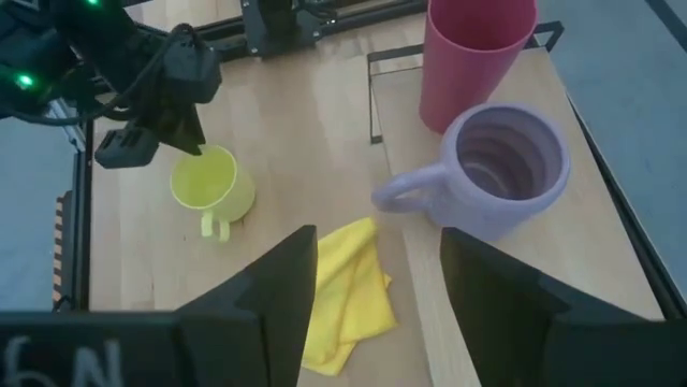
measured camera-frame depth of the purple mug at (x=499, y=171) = 0.287 metres.
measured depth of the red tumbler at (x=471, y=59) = 0.243 metres.
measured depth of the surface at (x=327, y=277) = 0.437 metres.
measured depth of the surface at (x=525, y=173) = 0.263 metres.
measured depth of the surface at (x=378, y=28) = 0.609 metres.
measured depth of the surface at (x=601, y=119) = 1.447 metres.
